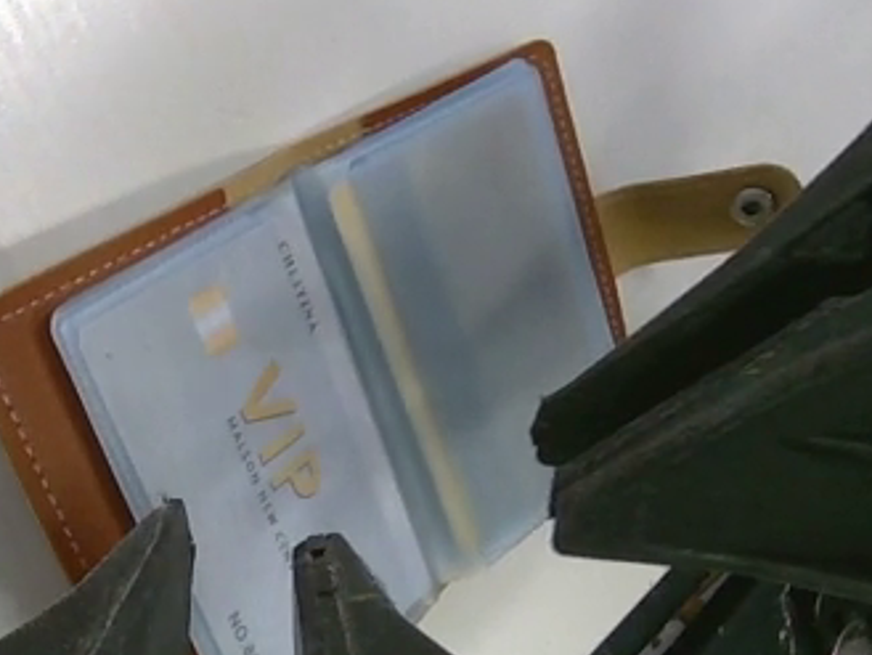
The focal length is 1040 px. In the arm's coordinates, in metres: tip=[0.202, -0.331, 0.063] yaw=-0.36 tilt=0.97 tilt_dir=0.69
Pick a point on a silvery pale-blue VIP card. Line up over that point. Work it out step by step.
Silvery pale-blue VIP card: at (210, 367)
Where the gripper would land: (95, 513)
Gap right in the picture: about 0.014 m
Gap up in the picture: about 0.026 m
Picture right, in the arm's axes = (cos(yaw), sin(yaw)) = (cos(-0.36), sin(-0.36)) = (0.936, -0.352)
Picture up, in the arm's axes = (-sin(yaw), cos(yaw)) = (0.352, 0.936)
Move = gap right * picture right + gap up * picture up = 0.014 * (0.936, -0.352) + 0.026 * (0.352, 0.936) = (0.022, 0.019) m
New position = tip + move = (0.202, -0.331) + (0.022, 0.019) = (0.224, -0.312) m
Length of the move = sqrt(0.022^2 + 0.019^2) = 0.029 m
Lined up before the move (within 0.02 m)? 0.029 >= 0.02, so no
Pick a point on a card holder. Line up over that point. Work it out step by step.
Card holder: at (9, 359)
Where the gripper would land: (95, 513)
Gap right in the picture: about -0.020 m
Gap up in the picture: about 0.028 m
Picture right, in the arm's axes = (cos(yaw), sin(yaw)) = (cos(-0.36), sin(-0.36)) = (0.936, -0.352)
Picture up, in the arm's axes = (-sin(yaw), cos(yaw)) = (0.352, 0.936)
Move = gap right * picture right + gap up * picture up = -0.020 * (0.936, -0.352) + 0.028 * (0.352, 0.936) = (-0.009, 0.033) m
New position = tip + move = (0.202, -0.331) + (-0.009, 0.033) = (0.193, -0.298) m
Length of the move = sqrt((-0.009)^2 + 0.033^2) = 0.034 m
Lined up before the move (within 0.02 m)? 0.034 >= 0.02, so no
